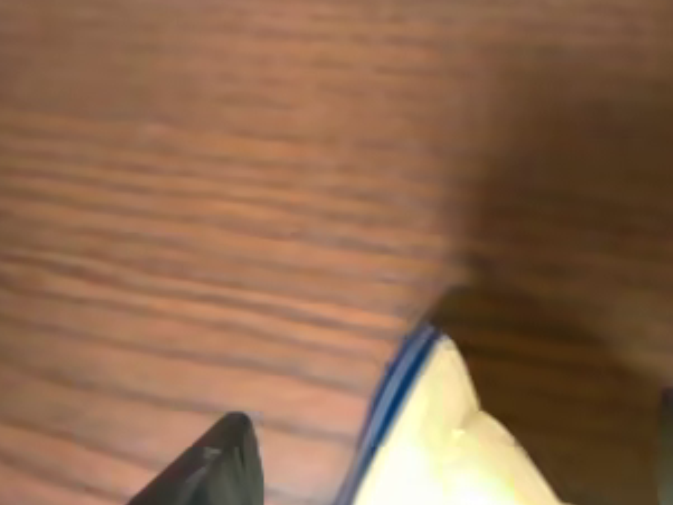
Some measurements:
Query: how far away is point [656, 302] from the camera in this shot
No need to be exact.
Result: around 16 centimeters
Query: Can you tell how far point [25, 267] is from the camera? No need to be exact.
Result: around 20 centimeters
Query: Estimate the camera's range to point [81, 255]. No need to be exact.
Result: around 20 centimeters
Query: How far away does point [171, 56] sit from the point where this was shot? No need to be exact.
Result: around 20 centimeters
Query: Along the viewing direction, how far away is point [314, 115]? No need to be exact.
Result: around 19 centimeters
Query: Need depth of point [139, 50] from the camera. No need to be exact.
Result: around 20 centimeters
Query: What's the z-distance of point [233, 112] from the camera? No need to be exact.
Result: around 19 centimeters
